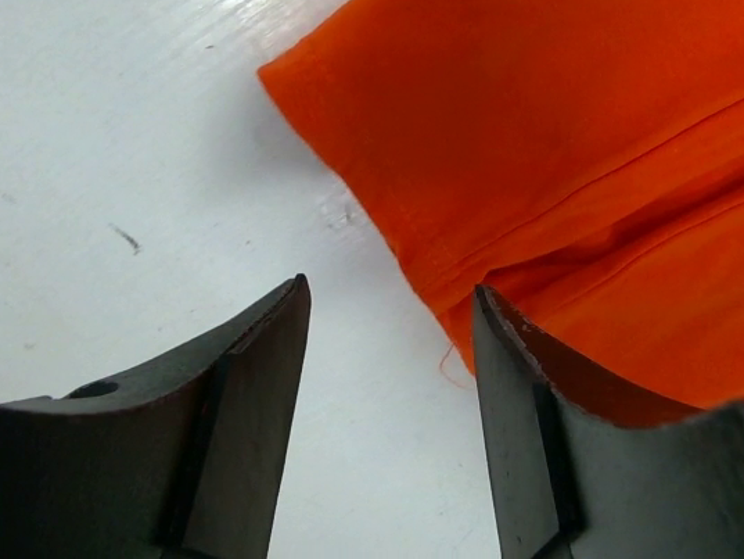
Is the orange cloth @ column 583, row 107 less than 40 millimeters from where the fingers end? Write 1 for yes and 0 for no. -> 0
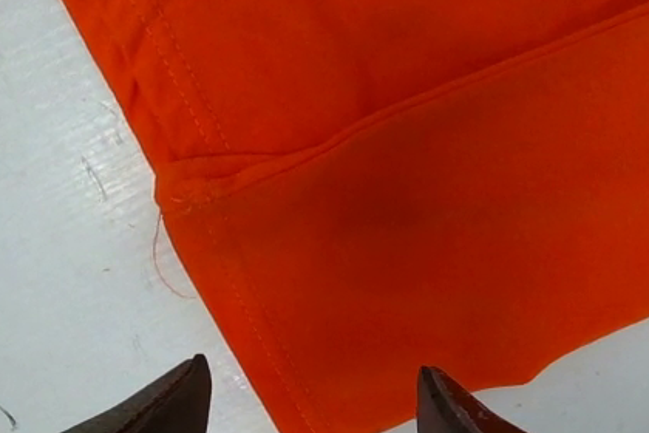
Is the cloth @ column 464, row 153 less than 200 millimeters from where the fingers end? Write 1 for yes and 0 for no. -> 1
